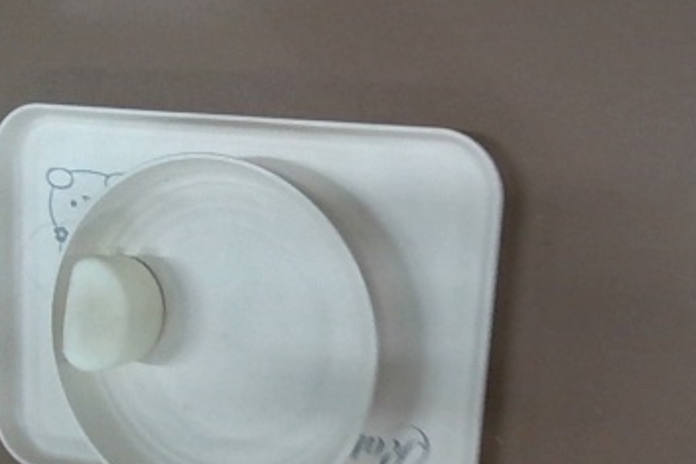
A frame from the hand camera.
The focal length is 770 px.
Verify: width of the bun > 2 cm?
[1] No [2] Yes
[2] Yes
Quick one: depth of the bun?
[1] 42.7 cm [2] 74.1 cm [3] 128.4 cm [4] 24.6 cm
[1] 42.7 cm
